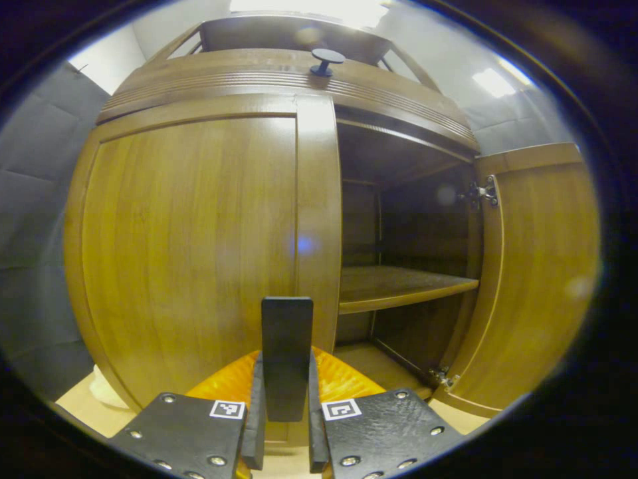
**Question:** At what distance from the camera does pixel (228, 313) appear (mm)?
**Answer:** Approximately 142 millimetres.

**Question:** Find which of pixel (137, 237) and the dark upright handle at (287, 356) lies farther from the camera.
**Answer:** Pixel (137, 237).

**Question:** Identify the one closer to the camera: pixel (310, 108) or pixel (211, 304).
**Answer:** Pixel (211, 304).

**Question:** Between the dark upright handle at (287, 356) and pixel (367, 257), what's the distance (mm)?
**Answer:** Approximately 506 millimetres.

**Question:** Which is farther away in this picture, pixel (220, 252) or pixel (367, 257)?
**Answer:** Pixel (367, 257).

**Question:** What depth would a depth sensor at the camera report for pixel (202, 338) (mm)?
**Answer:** Approximately 134 millimetres.

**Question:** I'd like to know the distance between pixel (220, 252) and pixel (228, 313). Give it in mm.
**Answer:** Approximately 53 millimetres.

